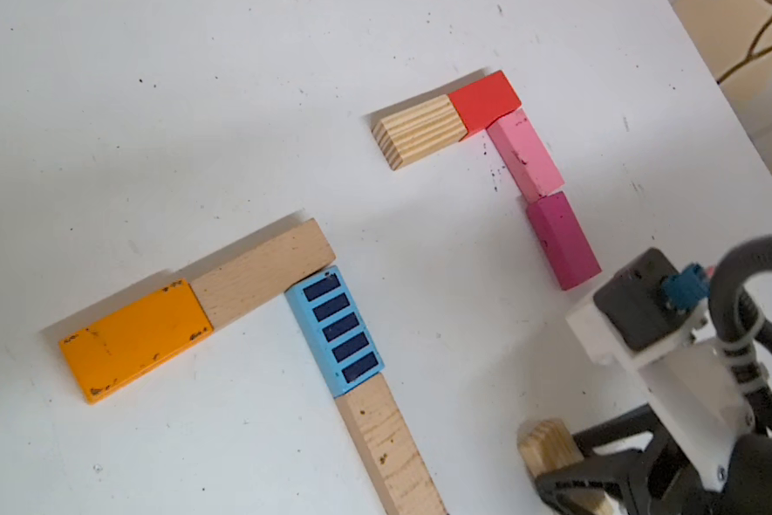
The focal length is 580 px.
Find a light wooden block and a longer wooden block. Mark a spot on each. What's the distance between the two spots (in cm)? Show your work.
Light wooden block: pixel (264, 270), depth: about 29.5 cm
Longer wooden block: pixel (391, 470), depth: about 28.8 cm
Offset across the image: about 11.2 cm
Depth offset = 29.5 - 28.8 = 0.7 cm
Distance = sqrt(offset across the image^2 + depth offset^2) = sqrt(11.2^2 + 0.7^2) = 11.2 cm
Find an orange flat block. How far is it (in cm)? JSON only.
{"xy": [133, 339], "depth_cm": 25.5}
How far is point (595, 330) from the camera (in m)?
0.274
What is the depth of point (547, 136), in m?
0.447
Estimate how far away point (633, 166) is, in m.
0.481
